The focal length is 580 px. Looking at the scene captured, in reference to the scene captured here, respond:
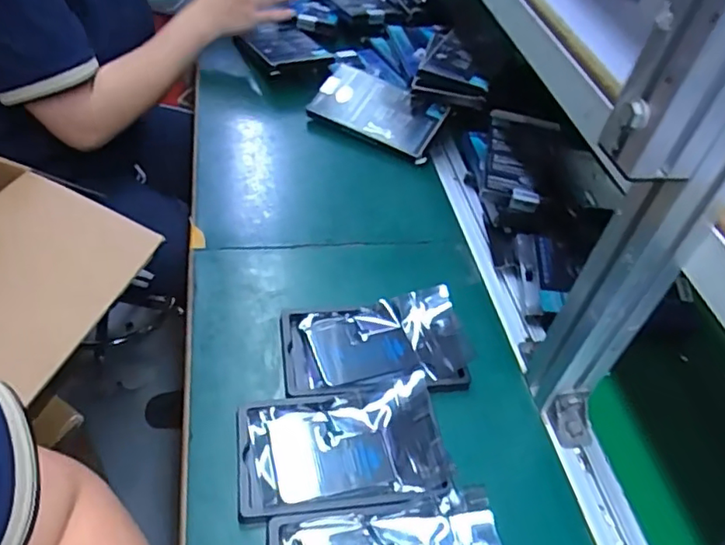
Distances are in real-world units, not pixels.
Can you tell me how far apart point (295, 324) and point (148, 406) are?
0.840 m

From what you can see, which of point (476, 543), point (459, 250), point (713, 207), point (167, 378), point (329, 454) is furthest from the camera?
point (167, 378)

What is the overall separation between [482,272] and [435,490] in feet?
0.840

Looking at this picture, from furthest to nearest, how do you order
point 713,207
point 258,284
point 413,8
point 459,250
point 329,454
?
point 413,8
point 459,250
point 258,284
point 329,454
point 713,207

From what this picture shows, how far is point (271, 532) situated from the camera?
1.337ft

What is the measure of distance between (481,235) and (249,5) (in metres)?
0.466

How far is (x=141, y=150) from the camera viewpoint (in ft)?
3.207

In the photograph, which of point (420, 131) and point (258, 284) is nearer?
point (258, 284)

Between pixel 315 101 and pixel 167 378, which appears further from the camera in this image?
pixel 167 378

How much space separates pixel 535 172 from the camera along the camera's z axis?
2.173 feet

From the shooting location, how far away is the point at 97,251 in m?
0.600

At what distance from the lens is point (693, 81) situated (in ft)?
0.941

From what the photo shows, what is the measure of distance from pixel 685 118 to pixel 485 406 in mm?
287

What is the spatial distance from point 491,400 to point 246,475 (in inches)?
8.51

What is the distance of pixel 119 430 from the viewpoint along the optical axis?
1208mm

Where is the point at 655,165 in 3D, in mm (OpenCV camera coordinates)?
(163, -60, 324)

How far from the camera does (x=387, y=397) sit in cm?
48.1

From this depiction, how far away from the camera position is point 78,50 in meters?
0.699

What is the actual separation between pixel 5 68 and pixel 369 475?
618 millimetres

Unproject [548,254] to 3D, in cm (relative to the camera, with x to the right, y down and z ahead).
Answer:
(19.3, -1.9, 60.3)

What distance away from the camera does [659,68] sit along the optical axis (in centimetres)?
30.1

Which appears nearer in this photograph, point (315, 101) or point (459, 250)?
point (459, 250)

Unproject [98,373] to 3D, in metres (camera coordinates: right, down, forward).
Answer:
(-0.555, 0.212, 1.212)
